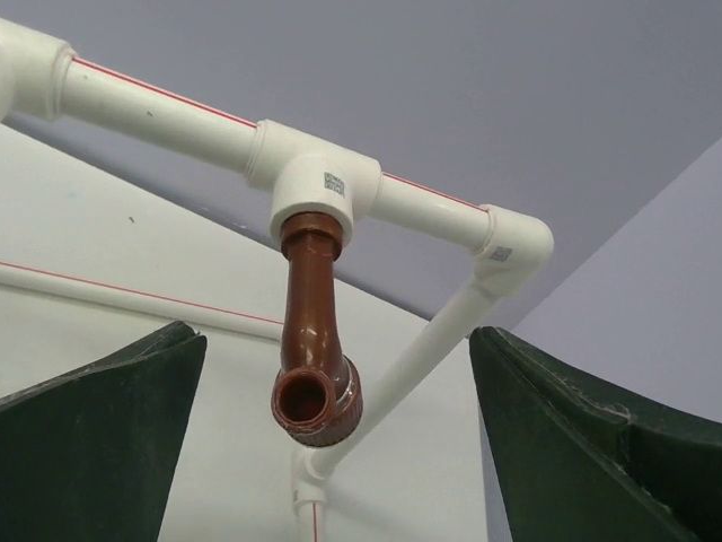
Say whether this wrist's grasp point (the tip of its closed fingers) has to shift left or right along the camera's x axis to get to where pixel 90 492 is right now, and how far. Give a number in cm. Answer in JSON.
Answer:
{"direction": "left", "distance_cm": 3.9}

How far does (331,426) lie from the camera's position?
0.157 metres

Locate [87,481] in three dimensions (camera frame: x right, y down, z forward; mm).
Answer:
(-47, 36, 81)

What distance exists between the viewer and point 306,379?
156 millimetres

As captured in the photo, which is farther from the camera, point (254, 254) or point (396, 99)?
point (254, 254)

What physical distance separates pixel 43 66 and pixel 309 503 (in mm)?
453

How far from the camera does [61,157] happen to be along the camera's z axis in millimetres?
680

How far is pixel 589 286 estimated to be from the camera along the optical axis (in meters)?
0.687

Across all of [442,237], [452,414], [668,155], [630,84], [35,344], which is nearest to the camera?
[442,237]

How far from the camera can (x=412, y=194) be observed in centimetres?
25.1

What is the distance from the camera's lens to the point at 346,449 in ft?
1.517

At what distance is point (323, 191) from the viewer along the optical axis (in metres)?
0.208

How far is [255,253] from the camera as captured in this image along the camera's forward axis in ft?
2.393

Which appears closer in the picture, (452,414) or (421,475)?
(421,475)

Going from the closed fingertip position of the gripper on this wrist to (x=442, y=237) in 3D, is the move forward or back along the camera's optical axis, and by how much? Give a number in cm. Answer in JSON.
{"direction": "forward", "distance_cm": 11.8}

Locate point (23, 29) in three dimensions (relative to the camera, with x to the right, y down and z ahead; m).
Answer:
(-0.131, -0.093, 0.181)

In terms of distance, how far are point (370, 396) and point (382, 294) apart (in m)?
0.408

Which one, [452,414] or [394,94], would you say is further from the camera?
[452,414]

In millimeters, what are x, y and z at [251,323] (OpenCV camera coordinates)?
(-142, 67, 622)

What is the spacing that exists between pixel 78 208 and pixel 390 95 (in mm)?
435

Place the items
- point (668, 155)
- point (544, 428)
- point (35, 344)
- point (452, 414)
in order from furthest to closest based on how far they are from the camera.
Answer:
point (452, 414) > point (668, 155) > point (35, 344) > point (544, 428)

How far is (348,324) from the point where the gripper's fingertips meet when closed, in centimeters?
57.4

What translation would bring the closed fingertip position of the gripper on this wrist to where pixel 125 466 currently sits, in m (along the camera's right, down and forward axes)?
(-0.039, 0.021, -0.055)

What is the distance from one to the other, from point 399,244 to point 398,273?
0.186 ft

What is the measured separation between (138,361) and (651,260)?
0.647 meters

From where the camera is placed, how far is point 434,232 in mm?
262

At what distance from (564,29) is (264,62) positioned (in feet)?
1.125
